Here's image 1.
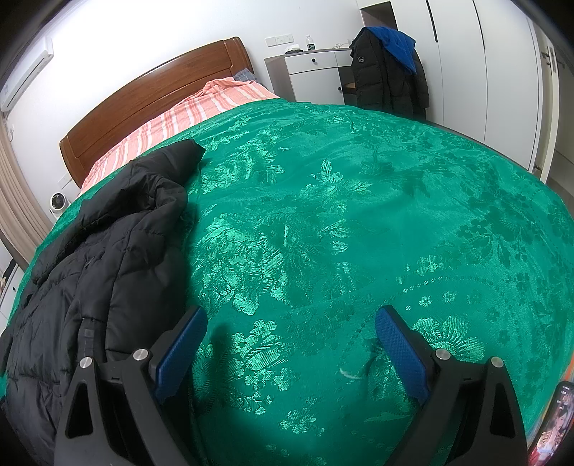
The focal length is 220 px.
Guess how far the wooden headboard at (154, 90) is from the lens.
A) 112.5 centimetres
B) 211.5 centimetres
A) 112.5 centimetres

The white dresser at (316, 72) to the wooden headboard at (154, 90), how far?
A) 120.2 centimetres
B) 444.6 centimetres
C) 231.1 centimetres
A) 120.2 centimetres

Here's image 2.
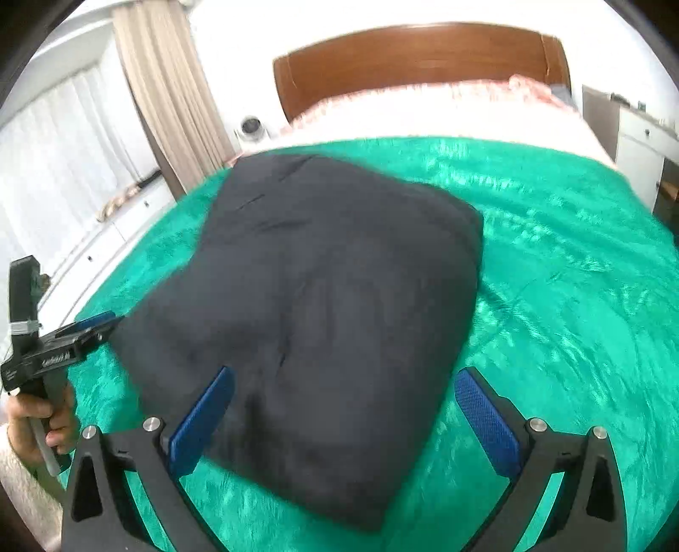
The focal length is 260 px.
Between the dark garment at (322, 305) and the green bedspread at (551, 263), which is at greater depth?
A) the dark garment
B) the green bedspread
B) the green bedspread

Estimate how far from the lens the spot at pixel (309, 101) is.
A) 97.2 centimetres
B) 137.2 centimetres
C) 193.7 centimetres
B) 137.2 centimetres

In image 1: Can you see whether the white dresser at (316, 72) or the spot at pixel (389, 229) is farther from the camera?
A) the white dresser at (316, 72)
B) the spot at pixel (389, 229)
A) the white dresser at (316, 72)

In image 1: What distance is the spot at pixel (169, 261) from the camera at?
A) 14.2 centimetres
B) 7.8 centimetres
A) 14.2 centimetres

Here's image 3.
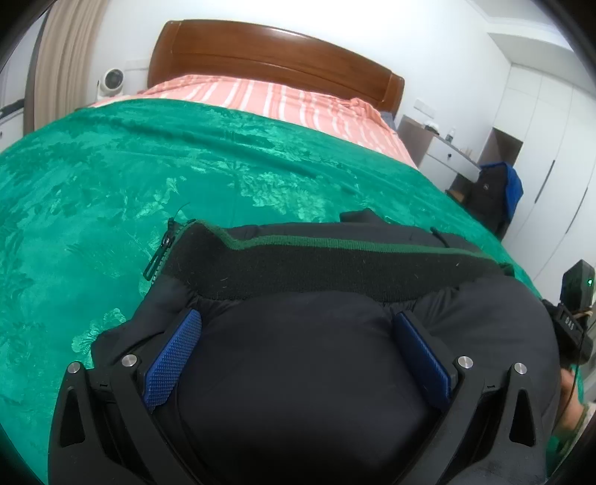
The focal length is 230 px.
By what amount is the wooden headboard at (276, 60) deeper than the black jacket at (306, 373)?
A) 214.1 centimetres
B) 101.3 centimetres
B) 101.3 centimetres

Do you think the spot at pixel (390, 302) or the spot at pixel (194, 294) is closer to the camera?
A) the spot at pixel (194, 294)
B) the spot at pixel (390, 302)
A) the spot at pixel (194, 294)

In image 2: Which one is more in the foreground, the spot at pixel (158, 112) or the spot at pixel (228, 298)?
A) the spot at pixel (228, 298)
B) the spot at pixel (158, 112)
A) the spot at pixel (228, 298)

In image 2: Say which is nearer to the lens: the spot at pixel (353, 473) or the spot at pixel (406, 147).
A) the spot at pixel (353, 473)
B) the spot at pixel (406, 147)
A) the spot at pixel (353, 473)

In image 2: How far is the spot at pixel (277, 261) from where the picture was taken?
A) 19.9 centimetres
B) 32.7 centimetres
A) 19.9 centimetres

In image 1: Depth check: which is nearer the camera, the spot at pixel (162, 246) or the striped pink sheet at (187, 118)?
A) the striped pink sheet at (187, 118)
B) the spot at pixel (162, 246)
B) the spot at pixel (162, 246)

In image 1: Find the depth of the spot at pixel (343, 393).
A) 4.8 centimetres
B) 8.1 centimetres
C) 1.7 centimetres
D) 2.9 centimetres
B) 8.1 centimetres

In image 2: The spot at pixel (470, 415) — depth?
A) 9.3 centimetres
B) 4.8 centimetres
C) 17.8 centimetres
A) 9.3 centimetres

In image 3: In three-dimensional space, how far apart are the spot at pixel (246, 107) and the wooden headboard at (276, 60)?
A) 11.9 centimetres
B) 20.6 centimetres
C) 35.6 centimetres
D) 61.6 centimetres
D) 61.6 centimetres

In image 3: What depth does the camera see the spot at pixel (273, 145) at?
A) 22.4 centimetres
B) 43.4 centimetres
B) 43.4 centimetres

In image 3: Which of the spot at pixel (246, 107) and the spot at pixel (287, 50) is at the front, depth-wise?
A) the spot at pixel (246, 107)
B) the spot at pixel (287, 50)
A) the spot at pixel (246, 107)

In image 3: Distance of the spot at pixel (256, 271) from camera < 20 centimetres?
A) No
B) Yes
B) Yes

